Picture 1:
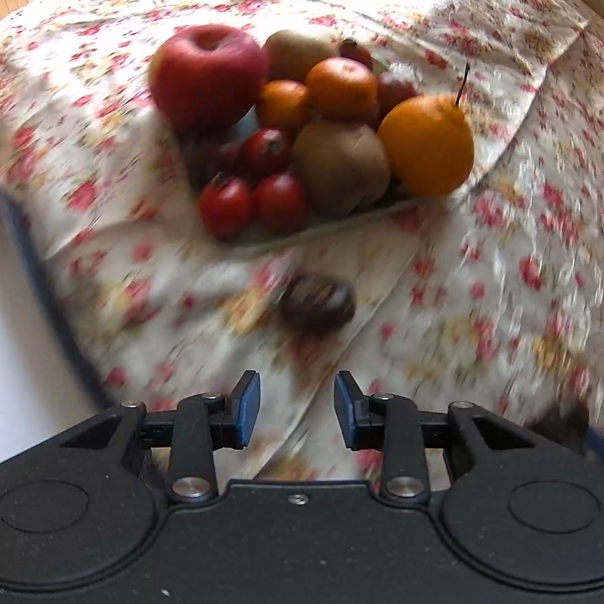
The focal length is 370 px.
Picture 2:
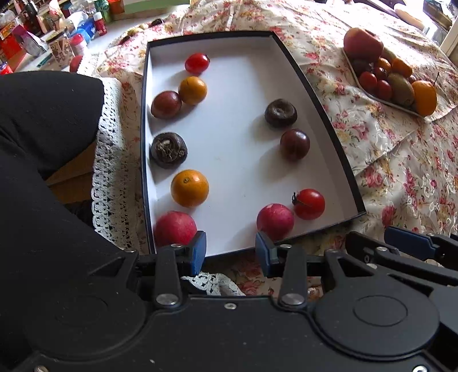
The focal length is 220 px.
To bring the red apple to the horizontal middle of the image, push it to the left.
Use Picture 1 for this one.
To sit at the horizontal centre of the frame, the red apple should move right.
